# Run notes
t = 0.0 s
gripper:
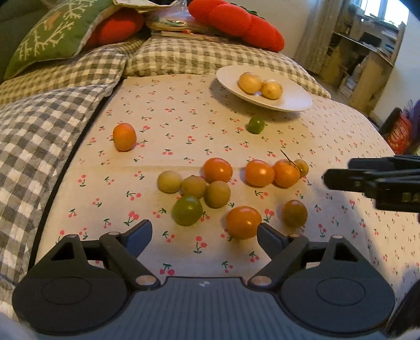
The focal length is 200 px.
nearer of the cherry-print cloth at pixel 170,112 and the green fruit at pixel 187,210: green fruit
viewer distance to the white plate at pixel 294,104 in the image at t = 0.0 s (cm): 36.3
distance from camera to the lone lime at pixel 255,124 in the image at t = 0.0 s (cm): 30.3
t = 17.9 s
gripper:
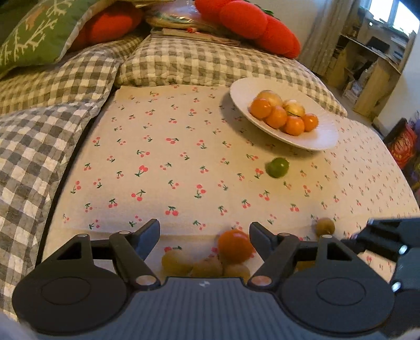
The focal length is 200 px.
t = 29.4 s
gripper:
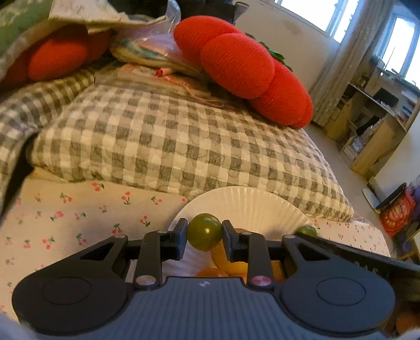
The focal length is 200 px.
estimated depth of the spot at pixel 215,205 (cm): 21.8
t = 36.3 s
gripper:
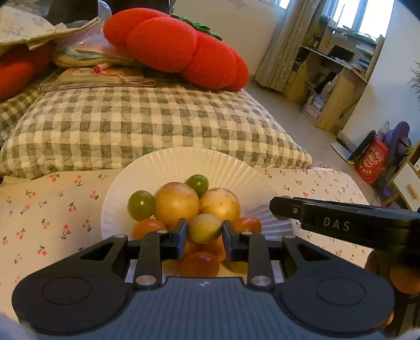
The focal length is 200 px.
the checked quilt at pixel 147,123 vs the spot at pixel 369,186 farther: spot at pixel 369,186
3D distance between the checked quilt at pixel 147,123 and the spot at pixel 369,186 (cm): 169.6
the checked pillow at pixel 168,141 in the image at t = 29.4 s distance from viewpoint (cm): 24.0
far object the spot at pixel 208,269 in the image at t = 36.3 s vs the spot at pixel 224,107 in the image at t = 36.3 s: spot at pixel 224,107 in the image at t = 36.3 s
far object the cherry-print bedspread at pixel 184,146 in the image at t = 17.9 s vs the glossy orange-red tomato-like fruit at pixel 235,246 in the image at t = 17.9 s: cherry-print bedspread
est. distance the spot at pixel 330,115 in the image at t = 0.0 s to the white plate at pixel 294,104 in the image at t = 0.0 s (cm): 16.9
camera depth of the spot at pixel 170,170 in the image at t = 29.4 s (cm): 24.2
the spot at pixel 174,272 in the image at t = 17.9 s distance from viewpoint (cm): 15.8
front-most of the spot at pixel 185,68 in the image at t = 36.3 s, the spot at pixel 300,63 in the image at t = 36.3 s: spot at pixel 185,68 in the image at t = 36.3 s
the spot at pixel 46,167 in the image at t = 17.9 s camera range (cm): 17.3
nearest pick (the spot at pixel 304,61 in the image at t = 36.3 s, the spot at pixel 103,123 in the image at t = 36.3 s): spot at pixel 103,123 in the image at t = 36.3 s
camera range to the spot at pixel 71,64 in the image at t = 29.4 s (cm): 27.9
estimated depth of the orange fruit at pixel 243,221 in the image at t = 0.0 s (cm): 18.3
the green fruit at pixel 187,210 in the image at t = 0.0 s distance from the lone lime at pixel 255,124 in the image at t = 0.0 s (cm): 19.3
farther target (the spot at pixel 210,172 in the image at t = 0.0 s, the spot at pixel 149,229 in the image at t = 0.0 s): spot at pixel 210,172 in the image at t = 0.0 s
